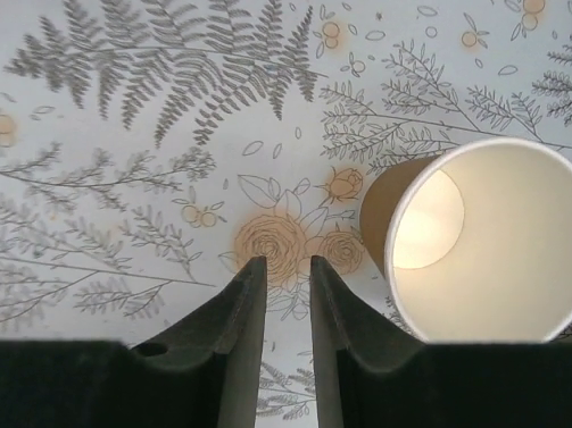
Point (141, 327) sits 254 mm from the camera.
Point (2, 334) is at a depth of 247 mm.
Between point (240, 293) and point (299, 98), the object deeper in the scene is point (299, 98).
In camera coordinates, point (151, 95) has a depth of 234 mm.
